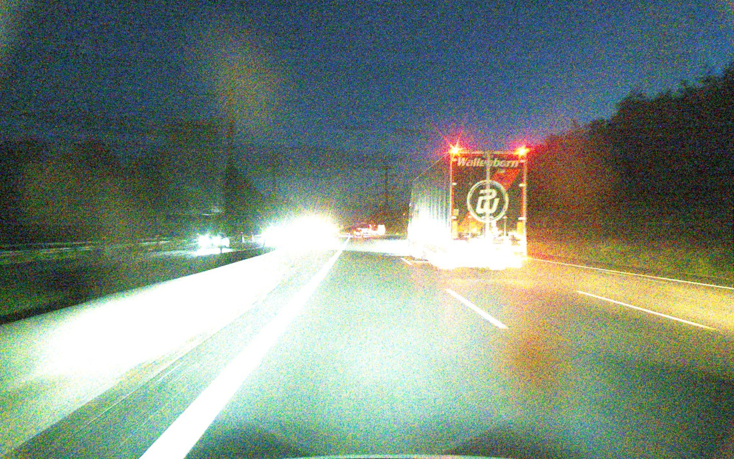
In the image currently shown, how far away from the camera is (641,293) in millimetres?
16597

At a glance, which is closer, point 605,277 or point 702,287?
point 702,287

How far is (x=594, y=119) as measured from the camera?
214 ft

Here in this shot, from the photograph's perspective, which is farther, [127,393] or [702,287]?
[702,287]

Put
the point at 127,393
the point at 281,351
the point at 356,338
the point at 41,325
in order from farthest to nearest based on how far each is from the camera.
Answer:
the point at 356,338
the point at 281,351
the point at 127,393
the point at 41,325

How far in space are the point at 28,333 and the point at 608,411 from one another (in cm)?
478

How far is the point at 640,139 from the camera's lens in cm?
4692

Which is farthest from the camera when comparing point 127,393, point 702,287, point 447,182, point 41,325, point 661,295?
point 447,182

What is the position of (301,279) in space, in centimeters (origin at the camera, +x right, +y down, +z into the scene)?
(-227, 161, 1942)

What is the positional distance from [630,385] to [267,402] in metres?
3.65

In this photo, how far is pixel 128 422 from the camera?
4915mm

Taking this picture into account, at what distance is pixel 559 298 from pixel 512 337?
5995mm

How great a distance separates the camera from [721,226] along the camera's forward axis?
101ft

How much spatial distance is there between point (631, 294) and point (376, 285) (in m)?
6.67

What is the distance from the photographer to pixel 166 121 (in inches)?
535

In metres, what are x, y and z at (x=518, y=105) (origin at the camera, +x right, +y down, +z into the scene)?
(4.49, -3.54, 19.03)

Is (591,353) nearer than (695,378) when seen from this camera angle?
No

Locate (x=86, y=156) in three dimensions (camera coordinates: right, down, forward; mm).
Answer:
(-35498, -8154, 76499)

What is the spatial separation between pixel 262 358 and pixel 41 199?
5353cm

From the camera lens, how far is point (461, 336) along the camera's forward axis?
9.10 meters

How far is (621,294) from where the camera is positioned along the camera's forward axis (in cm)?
1583

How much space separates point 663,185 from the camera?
39.8 meters

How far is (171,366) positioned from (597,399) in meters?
4.51
